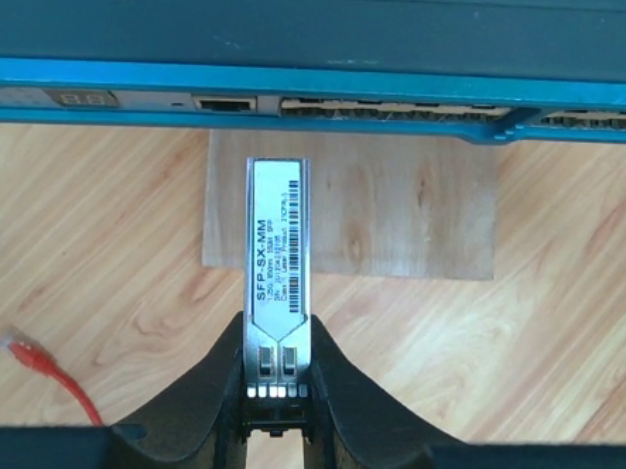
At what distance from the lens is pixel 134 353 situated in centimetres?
40.0

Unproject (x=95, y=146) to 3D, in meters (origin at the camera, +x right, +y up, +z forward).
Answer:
(-0.165, 0.067, 0.409)

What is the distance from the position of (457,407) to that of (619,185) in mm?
224

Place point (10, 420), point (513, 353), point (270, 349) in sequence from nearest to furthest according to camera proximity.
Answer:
point (270, 349) < point (10, 420) < point (513, 353)

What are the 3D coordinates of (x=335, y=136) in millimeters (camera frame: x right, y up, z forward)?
(16, 74, 421)

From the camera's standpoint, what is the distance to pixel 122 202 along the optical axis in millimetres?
408

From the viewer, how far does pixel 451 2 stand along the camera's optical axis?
0.396ft

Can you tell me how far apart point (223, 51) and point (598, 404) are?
44.4 centimetres

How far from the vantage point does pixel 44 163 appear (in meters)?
0.403

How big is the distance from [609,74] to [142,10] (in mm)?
101

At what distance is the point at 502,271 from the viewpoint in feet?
1.450

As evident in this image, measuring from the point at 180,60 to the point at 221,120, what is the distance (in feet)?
0.128

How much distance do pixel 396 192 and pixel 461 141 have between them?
66 mm

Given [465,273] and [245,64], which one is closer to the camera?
[245,64]

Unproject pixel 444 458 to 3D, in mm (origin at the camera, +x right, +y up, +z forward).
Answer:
(8, -14, 33)

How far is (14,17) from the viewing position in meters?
0.110

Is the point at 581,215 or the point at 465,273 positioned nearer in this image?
the point at 465,273

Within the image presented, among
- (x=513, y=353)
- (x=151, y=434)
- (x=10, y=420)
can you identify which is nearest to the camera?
(x=151, y=434)

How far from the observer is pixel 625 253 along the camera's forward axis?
1.499ft

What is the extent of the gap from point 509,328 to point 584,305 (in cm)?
6.5

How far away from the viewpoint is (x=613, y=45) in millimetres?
124

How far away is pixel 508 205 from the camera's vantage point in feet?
1.467
